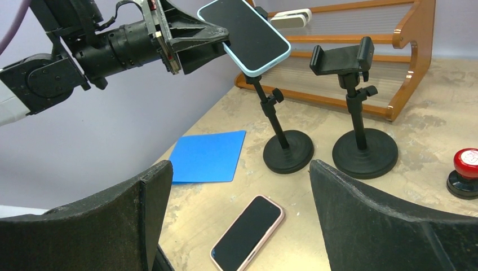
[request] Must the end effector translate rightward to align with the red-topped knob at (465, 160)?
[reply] yes
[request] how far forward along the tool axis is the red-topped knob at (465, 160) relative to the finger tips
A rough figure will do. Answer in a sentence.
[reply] For the fingertips to be even with the red-topped knob at (465, 160), the arm must advance 4 inches.
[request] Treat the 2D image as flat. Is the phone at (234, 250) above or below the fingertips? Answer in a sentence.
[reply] The phone at (234, 250) appears below the fingertips in the 2D image.
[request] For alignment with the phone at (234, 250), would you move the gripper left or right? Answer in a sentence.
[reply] To reach the phone at (234, 250), the hand has to go left.
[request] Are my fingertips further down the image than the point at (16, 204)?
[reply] No.
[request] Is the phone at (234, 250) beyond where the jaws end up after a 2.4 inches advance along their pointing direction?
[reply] no
